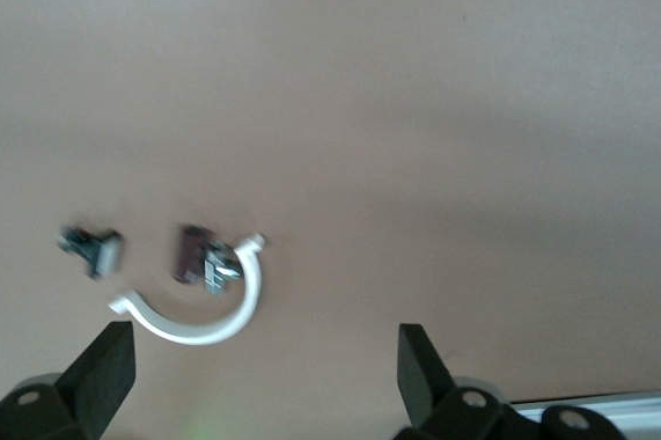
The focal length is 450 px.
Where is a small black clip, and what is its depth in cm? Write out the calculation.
Position in the image: (92, 247)
Edges: (63, 250), (120, 256)
Apparent span = sqrt((120 - 63)**2 + (256 - 250)**2) = 57 px
True span ~ 6.3 cm
Depth = focal length * true span / apparent span = 450 * 6.3 / 57 = 49.7 cm
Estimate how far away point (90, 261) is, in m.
0.500
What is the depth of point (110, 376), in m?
0.132
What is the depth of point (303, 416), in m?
0.579
